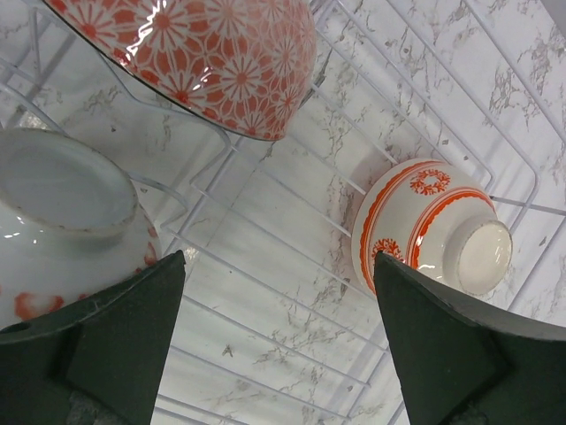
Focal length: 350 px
Where does the red-and-white patterned bowl near (425,214) sit, left or right, with respect to the gripper? Answer in JSON.
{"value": "right"}
does the dish rack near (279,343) fall within 100 millimeters of gripper tips
Answer in JSON.
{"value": false}
Robot, how far forward along the tool axis is the red-and-white patterned bowl near (425,214) from your fingertips? [millimetres] Answer in JSON.
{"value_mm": 54}
